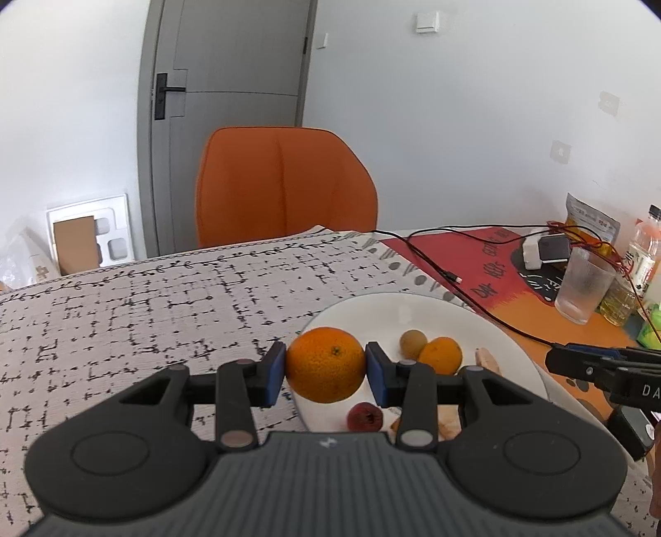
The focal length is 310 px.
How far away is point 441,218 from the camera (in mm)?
959

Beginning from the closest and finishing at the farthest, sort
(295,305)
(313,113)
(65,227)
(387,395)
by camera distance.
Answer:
(387,395) → (295,305) → (65,227) → (313,113)

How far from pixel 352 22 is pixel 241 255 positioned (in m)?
1.31

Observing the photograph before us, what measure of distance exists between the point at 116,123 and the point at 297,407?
153.7 centimetres

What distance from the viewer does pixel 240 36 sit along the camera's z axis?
1143mm

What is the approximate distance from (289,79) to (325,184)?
41.60 inches

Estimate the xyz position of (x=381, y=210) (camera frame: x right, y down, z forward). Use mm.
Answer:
(214, -259, 1200)

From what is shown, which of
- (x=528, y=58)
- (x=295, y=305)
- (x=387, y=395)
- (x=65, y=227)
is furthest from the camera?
(x=65, y=227)

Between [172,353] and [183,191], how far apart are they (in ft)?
4.60

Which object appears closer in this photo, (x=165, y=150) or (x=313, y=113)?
(x=165, y=150)

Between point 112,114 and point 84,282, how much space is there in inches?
49.74

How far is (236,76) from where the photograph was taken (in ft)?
4.11

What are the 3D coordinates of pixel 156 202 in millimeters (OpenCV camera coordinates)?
(-863, -368, 1346)

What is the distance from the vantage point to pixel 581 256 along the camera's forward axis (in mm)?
342

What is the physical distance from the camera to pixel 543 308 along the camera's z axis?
38.9 centimetres

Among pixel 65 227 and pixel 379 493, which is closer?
pixel 379 493

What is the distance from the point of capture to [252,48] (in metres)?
1.21

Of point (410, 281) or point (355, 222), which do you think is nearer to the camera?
point (410, 281)

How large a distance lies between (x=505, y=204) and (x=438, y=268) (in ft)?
1.63

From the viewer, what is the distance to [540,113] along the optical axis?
570 mm

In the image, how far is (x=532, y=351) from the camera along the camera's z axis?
0.982 ft

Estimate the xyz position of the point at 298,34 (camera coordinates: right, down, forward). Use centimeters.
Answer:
(-15.7, -130.4, 128.1)

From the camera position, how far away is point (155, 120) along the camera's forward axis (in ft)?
3.78
